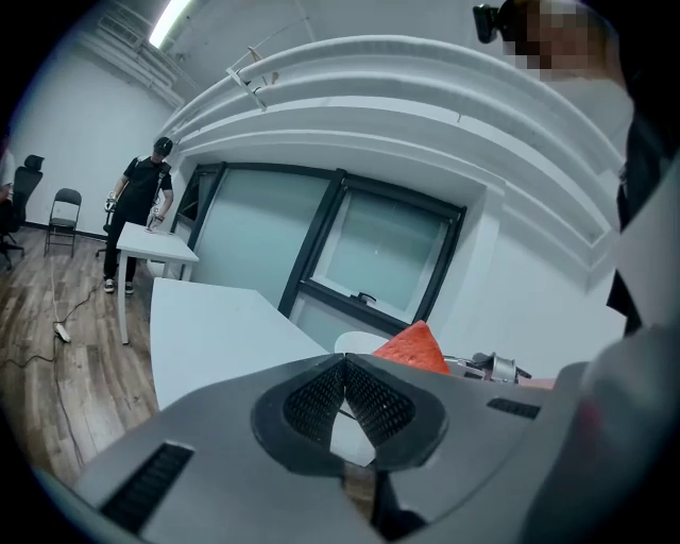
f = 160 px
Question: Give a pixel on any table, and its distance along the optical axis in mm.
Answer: column 213, row 330, 443 millimeters

